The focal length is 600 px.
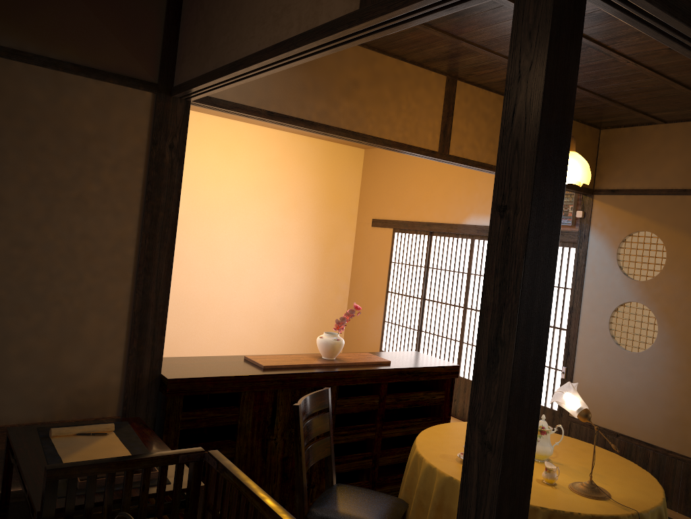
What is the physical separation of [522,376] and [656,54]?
292 centimetres

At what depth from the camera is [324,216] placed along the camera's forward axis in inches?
314

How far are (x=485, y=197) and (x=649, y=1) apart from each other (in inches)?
199

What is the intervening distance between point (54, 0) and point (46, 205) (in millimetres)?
964

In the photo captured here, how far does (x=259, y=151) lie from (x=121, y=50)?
4369 mm

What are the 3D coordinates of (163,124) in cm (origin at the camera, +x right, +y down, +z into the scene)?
(-95, -61, 313)

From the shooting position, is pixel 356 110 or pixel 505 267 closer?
pixel 505 267

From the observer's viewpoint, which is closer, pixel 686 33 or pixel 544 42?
pixel 544 42

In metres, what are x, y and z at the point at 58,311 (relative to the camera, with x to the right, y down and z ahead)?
(-1.40, 0.34, 2.91)

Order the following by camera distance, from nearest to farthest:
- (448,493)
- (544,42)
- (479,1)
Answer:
(544,42), (479,1), (448,493)

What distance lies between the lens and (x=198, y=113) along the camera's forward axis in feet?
22.6

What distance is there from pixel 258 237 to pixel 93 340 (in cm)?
446

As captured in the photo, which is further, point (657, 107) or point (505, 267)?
point (657, 107)

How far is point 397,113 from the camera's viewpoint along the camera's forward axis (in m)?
4.03

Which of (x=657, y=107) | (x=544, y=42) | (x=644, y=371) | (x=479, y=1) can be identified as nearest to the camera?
(x=544, y=42)

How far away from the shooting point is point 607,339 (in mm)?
5170

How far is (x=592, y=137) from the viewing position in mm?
5342

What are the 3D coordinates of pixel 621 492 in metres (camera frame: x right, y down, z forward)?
(1.38, 1.25, 2.99)

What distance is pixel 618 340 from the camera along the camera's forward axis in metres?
5.97

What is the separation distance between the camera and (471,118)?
14.6 feet

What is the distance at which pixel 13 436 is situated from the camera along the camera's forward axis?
2.63 m

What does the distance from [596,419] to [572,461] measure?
2046mm

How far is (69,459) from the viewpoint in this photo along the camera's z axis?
2.44 metres
